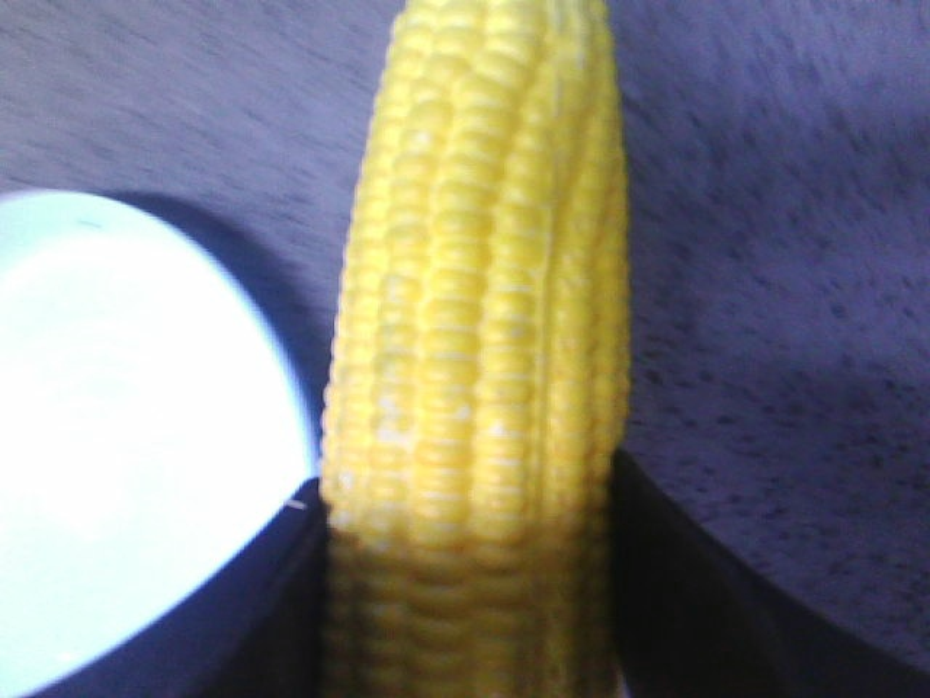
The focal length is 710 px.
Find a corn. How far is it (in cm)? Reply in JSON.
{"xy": [475, 393], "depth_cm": 9.2}
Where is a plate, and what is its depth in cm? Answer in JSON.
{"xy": [156, 442], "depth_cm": 21.8}
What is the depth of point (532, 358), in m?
0.094
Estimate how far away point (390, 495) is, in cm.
9.1
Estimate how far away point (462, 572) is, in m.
0.088
